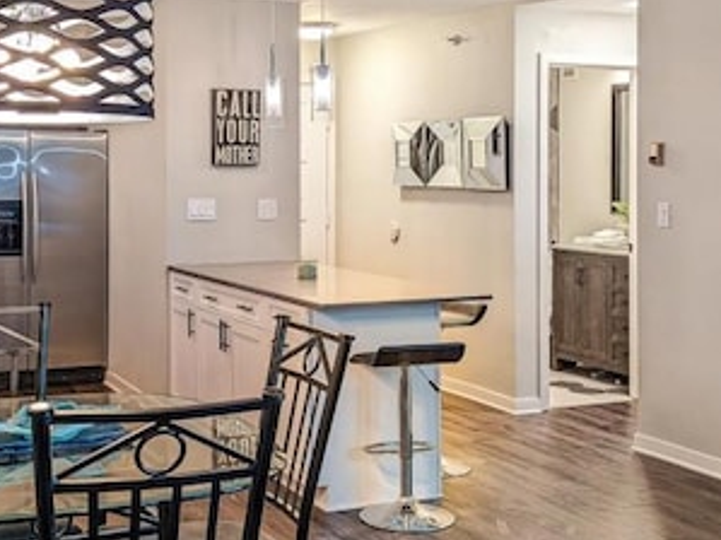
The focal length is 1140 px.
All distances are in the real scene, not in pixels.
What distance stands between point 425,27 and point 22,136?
274cm

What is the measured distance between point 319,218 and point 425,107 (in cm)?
152

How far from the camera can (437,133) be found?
24.6ft

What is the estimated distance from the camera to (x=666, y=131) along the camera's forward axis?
5735mm

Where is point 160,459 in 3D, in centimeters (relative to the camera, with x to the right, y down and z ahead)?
(-49, 47, 275)

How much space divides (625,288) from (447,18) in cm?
209

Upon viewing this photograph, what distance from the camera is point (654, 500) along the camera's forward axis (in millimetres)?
5032

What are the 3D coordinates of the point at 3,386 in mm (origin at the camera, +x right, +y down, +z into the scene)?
(-2529, 827, 7852)

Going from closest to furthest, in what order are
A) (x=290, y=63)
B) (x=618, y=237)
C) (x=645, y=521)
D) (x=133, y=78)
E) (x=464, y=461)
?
(x=133, y=78) < (x=645, y=521) < (x=464, y=461) < (x=290, y=63) < (x=618, y=237)

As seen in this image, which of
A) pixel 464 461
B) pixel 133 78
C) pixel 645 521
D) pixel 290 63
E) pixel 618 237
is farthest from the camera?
pixel 618 237

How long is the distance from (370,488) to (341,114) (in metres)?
4.39

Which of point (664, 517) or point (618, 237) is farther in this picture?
point (618, 237)

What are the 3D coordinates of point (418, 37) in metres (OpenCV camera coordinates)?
(0.38, -1.56, 7.82)

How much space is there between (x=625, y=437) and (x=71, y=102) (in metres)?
4.55

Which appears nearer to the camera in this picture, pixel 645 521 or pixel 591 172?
pixel 645 521

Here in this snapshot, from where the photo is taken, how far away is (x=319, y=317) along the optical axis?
4.70 meters

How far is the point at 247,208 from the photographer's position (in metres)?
6.69

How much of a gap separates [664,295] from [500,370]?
1.56 m

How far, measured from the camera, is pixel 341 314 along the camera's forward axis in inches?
186

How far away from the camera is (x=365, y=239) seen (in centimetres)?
850

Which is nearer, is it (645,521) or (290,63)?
(645,521)

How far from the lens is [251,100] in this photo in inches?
261

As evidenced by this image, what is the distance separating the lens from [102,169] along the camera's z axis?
24.0ft
